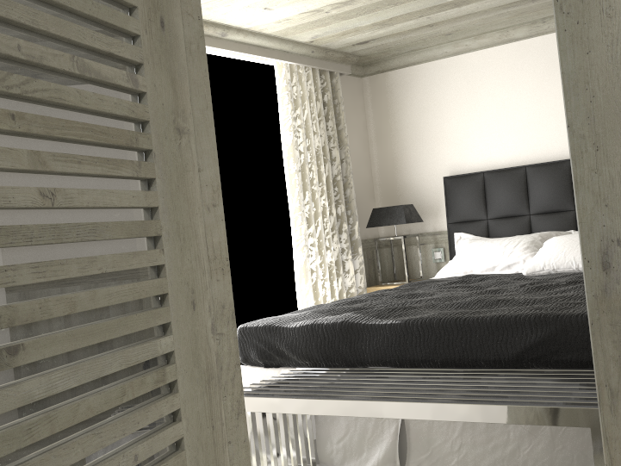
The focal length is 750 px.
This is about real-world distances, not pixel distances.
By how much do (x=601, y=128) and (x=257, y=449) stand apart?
2938 millimetres

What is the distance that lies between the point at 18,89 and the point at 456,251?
535cm

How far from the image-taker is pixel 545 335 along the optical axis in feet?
10.4

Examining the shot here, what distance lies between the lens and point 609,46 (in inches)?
40.7

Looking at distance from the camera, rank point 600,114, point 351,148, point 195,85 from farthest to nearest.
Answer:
point 351,148 → point 195,85 → point 600,114

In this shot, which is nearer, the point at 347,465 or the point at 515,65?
the point at 347,465

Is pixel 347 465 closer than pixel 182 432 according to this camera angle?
No

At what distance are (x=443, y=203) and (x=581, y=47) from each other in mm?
5751

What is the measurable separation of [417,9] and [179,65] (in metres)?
3.81

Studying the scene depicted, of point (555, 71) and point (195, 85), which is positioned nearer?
point (195, 85)

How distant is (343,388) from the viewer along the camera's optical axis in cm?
339

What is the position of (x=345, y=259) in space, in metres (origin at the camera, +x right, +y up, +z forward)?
(0.31, -0.23, 6.59)

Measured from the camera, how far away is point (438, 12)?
5.50 m

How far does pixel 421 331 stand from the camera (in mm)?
3608

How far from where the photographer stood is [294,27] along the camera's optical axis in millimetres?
5643

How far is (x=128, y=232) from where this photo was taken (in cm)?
167

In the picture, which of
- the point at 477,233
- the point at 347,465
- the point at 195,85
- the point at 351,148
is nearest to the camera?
the point at 195,85

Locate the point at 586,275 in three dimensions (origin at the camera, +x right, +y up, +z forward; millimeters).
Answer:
(417, -65, 1095)

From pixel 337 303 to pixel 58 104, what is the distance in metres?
3.35

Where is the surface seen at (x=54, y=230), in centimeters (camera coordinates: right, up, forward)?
(-45, 1, 145)

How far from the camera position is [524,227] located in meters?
6.12

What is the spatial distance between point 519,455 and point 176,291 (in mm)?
2070

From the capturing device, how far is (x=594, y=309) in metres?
1.09
